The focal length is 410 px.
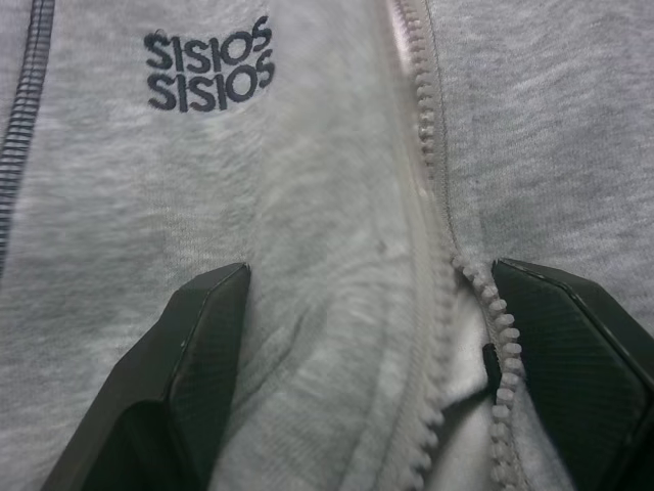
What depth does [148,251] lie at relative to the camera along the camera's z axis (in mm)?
100

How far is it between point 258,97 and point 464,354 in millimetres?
87

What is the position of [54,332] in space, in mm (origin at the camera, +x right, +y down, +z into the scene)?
(-61, 19, 89)

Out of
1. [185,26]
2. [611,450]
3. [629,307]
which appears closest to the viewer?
[611,450]

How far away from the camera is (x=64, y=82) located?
0.111 metres

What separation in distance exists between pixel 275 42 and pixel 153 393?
10.1cm

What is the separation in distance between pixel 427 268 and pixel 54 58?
0.117 m

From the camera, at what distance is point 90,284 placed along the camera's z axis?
0.094 meters

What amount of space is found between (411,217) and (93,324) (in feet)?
0.252

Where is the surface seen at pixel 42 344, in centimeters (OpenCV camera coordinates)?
(-6.3, 2.1, 8.8)

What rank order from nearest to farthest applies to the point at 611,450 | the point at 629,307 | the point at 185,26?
the point at 611,450 → the point at 629,307 → the point at 185,26

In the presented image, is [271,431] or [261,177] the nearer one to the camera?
[271,431]

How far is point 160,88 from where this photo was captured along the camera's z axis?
11.7cm

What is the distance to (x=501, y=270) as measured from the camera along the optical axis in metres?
0.092

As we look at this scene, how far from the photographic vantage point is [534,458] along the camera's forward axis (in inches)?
2.94

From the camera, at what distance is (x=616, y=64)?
10.4 cm

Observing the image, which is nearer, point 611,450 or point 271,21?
point 611,450

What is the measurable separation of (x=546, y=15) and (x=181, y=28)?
108 mm

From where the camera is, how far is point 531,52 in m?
0.110

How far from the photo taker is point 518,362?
0.081 m

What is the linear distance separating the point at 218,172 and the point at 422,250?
5.9 centimetres

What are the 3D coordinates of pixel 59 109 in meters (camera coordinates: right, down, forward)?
(-0.073, -0.037, 0.108)

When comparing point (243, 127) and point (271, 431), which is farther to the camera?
point (243, 127)
